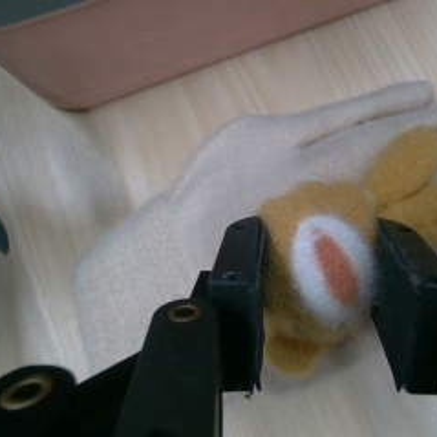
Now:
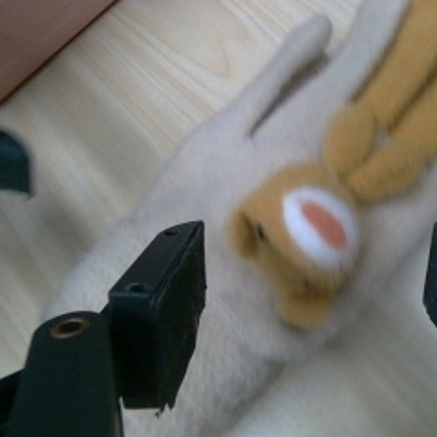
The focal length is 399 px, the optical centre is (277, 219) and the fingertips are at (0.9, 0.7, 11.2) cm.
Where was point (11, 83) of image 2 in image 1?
[114, 93]
